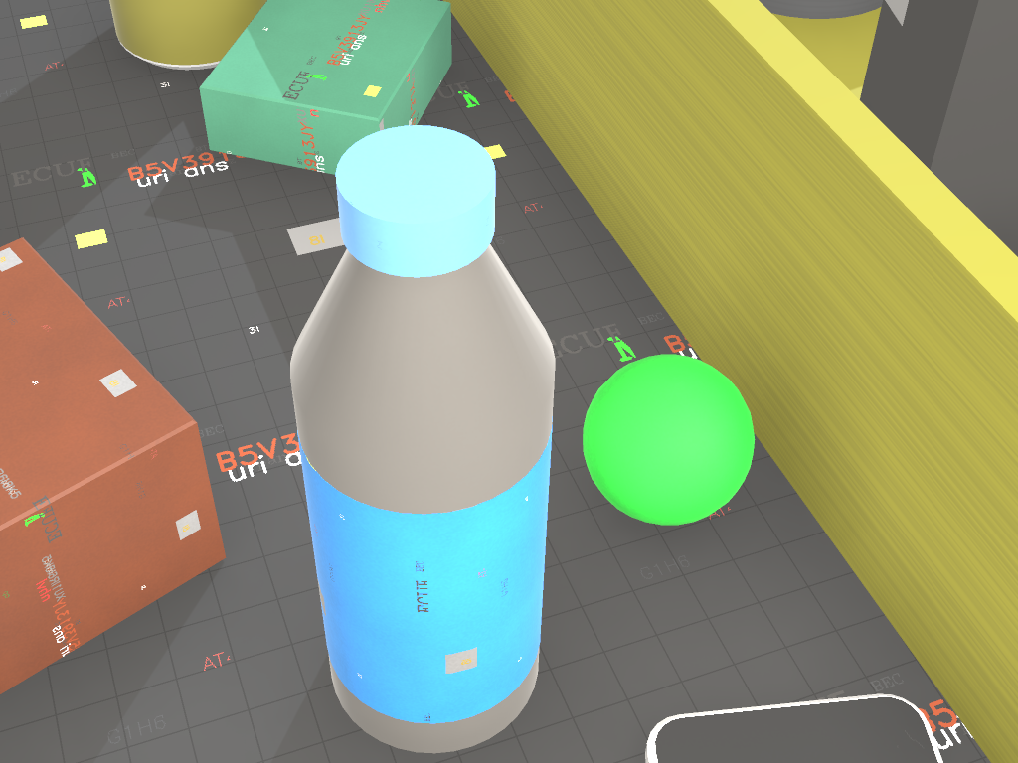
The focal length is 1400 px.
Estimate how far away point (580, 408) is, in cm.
44.9
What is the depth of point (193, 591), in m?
0.397
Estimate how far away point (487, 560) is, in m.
0.310
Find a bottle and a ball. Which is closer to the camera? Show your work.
Bottle: pixel (425, 448), depth ≈ 27.9 cm
Ball: pixel (668, 439), depth ≈ 38.2 cm
Comparison: 27.9 < 38.2
Closer: bottle
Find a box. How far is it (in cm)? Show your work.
Pixel: (325, 77)
Endpoints: (199, 87), (437, 87)
Apparent size = 437 - 199 = 238 px
True size ≈ 9.7 cm
Distance from the camera = focal length · true size / apparent size = 1400 · 9.7 / 238 = 57.1 cm
